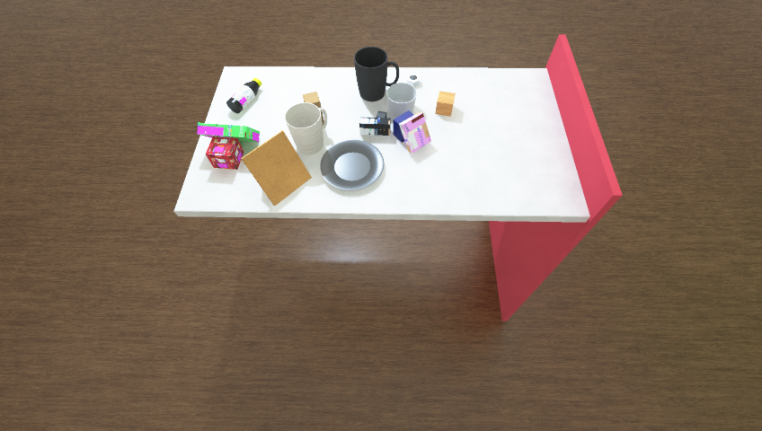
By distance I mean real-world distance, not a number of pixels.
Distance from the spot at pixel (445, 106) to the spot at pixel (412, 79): 0.183 m
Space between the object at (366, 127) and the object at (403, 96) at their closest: 0.049 m
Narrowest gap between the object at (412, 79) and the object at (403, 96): 0.060 m
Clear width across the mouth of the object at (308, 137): 0.091 m
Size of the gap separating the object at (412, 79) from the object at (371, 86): 0.050 m
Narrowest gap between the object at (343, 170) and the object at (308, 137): 0.023 m
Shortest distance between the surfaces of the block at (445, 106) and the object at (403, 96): 0.062 m
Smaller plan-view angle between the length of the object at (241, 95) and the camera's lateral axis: 63 deg
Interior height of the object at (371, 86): 0.125 m
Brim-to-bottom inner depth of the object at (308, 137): 0.110 m
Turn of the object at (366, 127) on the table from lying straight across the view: 4 deg
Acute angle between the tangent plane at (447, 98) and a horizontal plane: 1 deg
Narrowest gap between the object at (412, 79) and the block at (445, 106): 0.097 m
